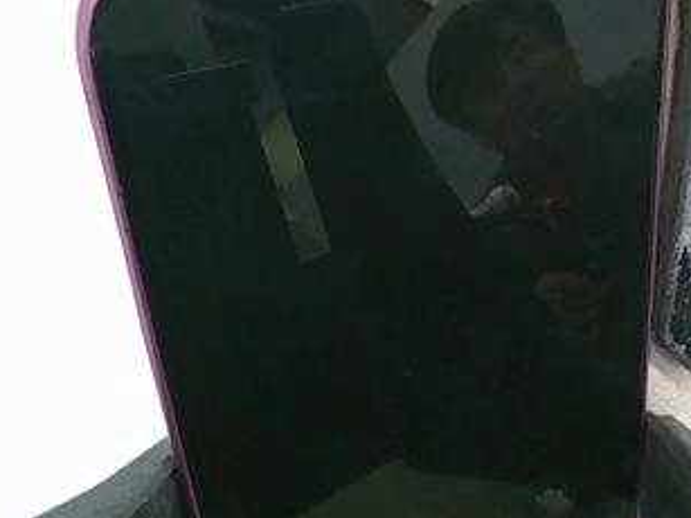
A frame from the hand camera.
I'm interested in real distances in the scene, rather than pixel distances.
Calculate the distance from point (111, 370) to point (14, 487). 0.061 meters.
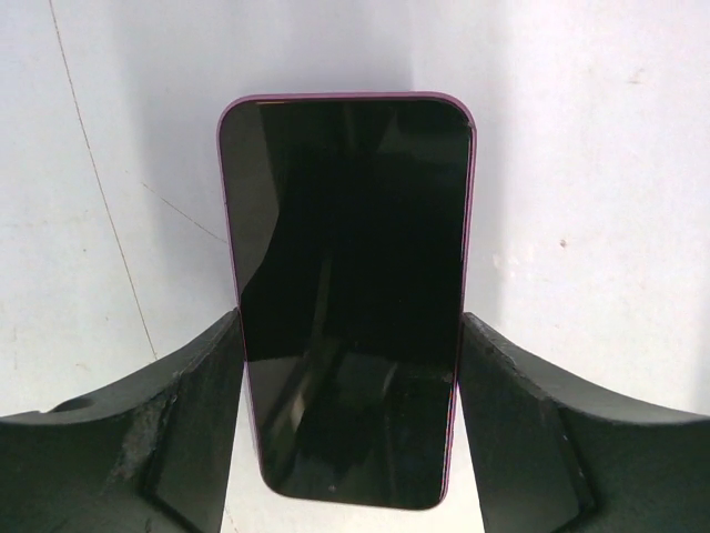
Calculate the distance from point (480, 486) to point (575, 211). 0.095 meters.
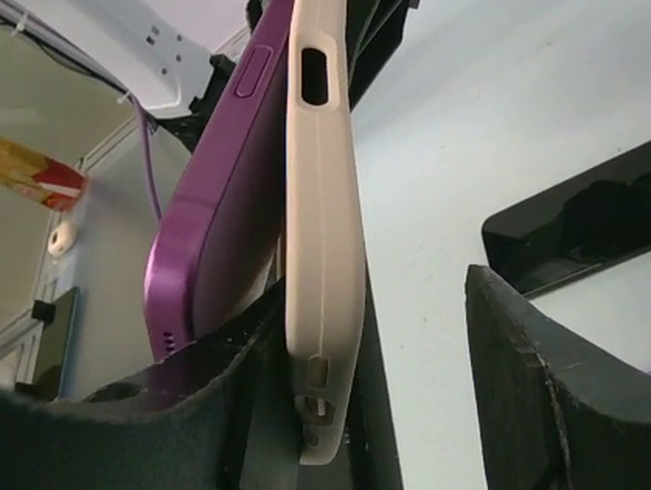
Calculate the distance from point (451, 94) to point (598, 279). 0.234 meters.
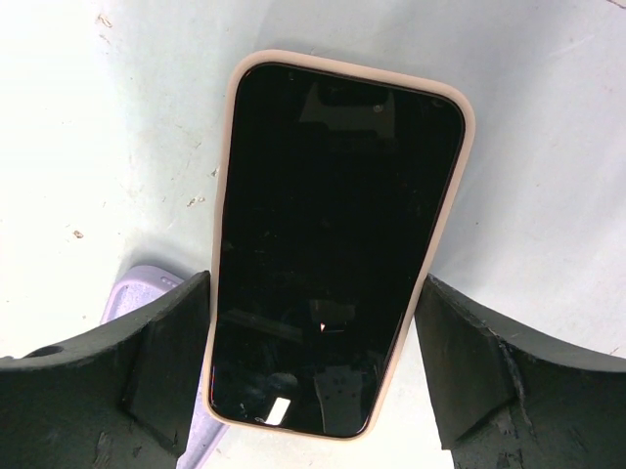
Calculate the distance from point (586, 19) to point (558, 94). 0.020 meters.
